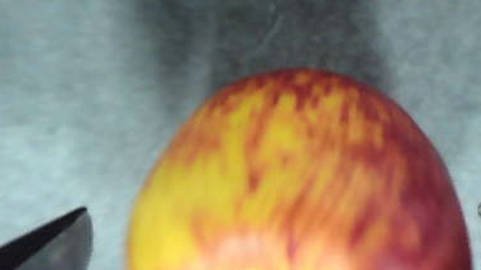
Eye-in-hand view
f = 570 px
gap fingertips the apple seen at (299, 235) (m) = 0.041
